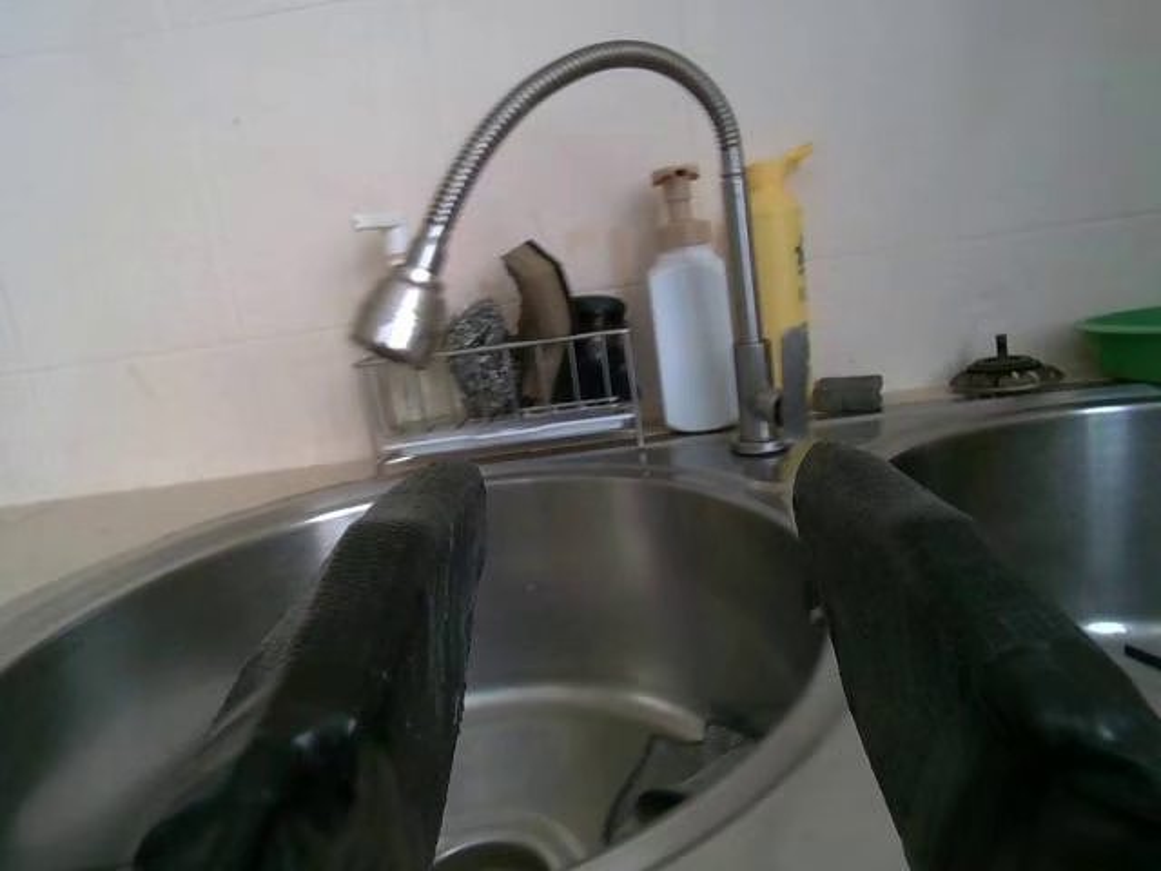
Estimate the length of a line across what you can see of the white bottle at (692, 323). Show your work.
Actual size ≈ 18.8 cm
Opposite edges: (675, 168), (704, 431)
Apparent size = √((704 - 675)² + (431 - 168)²) = 265 px
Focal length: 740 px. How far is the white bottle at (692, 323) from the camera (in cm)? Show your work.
Depth = focal length × actual size / apparent size = 740 × 18.8 / 265 = 52.5 cm
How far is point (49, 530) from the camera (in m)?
0.533
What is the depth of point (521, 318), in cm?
53.9
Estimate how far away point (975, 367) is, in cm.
55.7
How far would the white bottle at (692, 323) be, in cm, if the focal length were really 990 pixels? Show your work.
Depth = focal length × actual size / apparent size = 990 × 18.8 / 265 = 70.2 cm
